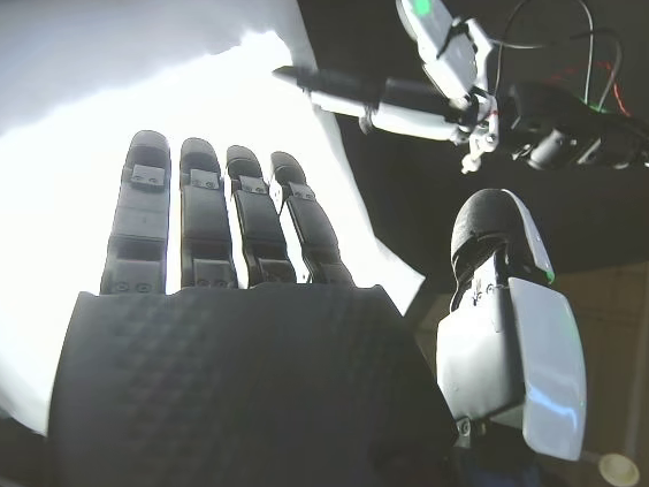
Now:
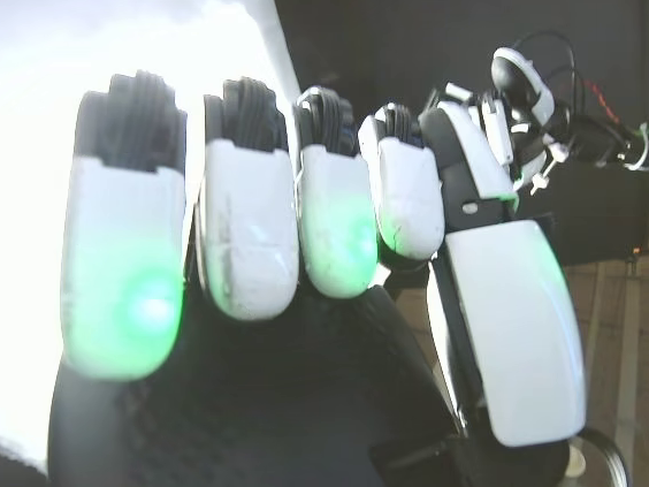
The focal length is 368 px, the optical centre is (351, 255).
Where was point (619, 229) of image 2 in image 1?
out of view
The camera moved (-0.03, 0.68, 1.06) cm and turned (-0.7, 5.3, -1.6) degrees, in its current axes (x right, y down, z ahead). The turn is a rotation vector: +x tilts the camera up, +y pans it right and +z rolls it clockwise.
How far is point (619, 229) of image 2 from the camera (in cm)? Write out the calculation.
Same point in image 1: out of view, so can't triangulate
Depth by eye: about 102.1 cm
